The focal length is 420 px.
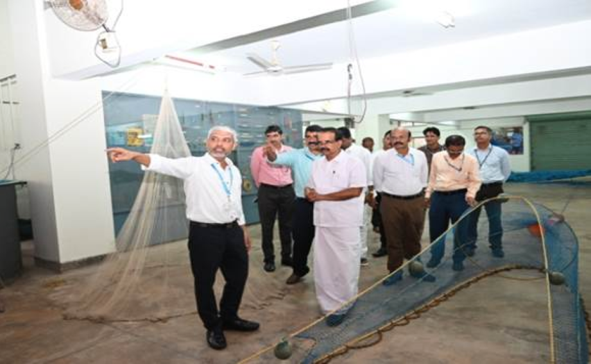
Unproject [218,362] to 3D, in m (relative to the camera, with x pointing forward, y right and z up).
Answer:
(2.41, -0.45, -1.05)

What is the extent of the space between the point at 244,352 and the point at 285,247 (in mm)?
1815

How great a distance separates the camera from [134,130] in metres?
5.53

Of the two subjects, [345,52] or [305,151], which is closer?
[305,151]

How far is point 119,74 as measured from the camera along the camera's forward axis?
5340 millimetres

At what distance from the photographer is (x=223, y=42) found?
3.25 metres

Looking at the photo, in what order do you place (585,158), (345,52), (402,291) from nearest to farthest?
(402,291)
(345,52)
(585,158)

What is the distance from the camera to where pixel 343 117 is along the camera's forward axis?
34.7ft

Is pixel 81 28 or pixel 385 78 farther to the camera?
pixel 385 78

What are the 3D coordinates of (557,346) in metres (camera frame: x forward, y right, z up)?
(2.08, 1.31, -0.83)

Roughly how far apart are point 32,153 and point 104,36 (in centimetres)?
190

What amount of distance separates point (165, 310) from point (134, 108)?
3.21 m

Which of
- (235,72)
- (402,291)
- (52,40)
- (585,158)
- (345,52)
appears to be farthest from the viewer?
(585,158)

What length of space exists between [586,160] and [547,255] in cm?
1445

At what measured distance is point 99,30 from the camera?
375 centimetres

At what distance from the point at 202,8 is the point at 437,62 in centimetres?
386

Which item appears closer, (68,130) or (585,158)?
(68,130)

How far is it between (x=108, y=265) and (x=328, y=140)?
6.92 feet

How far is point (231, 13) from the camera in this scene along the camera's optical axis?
9.87 feet

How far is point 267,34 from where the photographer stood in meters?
3.08

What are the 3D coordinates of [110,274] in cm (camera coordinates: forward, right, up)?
(339, -151, -76)

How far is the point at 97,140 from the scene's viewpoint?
4.77 meters

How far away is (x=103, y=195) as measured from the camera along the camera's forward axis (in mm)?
4840
